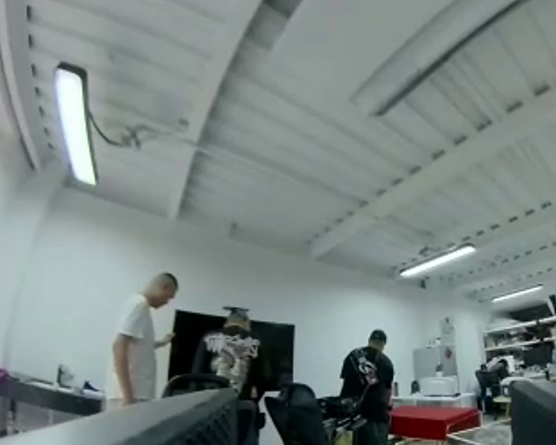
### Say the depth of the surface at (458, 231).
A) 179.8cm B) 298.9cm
B)

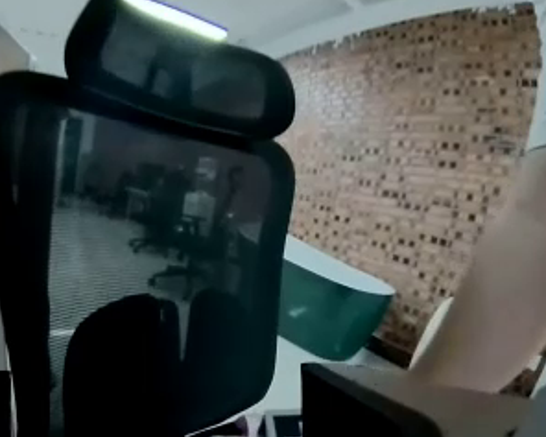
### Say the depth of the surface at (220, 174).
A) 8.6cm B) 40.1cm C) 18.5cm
B)

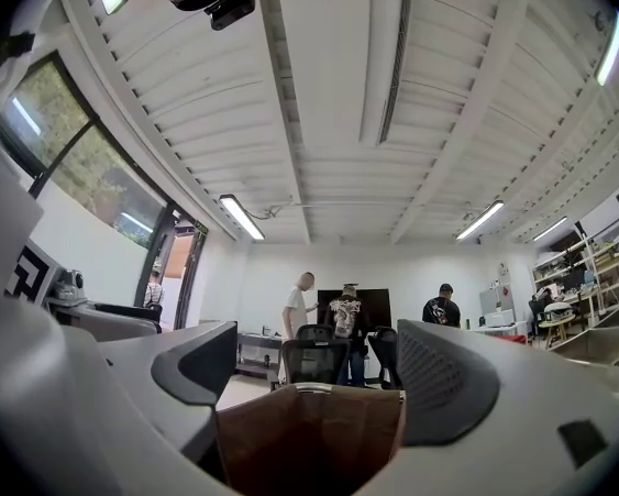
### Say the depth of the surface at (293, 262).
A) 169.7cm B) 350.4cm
B)

